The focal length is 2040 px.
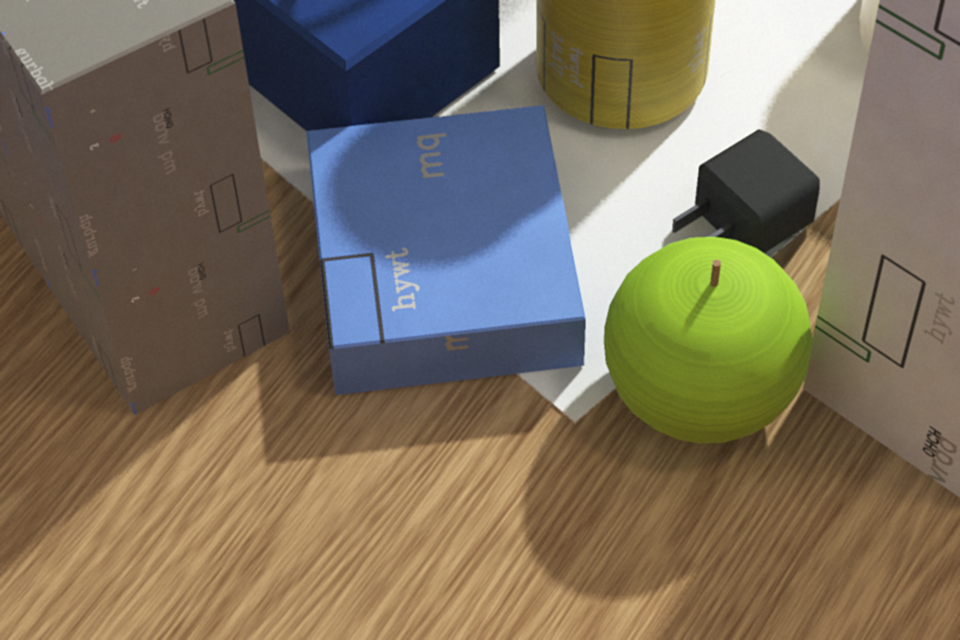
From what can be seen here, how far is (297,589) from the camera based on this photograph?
0.61m

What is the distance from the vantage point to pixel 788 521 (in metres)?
0.62

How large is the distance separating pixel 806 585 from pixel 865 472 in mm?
45

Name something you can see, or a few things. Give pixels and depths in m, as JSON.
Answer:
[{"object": "plug", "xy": [754, 193], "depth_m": 0.666}]

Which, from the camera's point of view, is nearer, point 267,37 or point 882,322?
point 882,322

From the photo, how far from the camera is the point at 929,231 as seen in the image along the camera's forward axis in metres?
0.55

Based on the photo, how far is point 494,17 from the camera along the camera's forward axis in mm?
707

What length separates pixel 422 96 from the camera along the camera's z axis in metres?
0.70

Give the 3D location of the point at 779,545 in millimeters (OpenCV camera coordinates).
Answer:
(91, 68, 618)

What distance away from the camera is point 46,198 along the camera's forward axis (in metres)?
0.60

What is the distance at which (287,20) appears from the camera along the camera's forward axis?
2.208 ft

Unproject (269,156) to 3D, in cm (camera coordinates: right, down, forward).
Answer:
(-7.3, -5.7, 71.0)

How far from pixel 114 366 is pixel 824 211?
0.24 m

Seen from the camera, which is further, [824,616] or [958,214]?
[824,616]

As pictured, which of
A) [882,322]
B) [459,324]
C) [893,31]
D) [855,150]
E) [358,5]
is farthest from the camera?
[358,5]

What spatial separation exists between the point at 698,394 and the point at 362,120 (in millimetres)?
161

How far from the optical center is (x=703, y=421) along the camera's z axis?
23.82 inches

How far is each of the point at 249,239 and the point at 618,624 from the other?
160mm
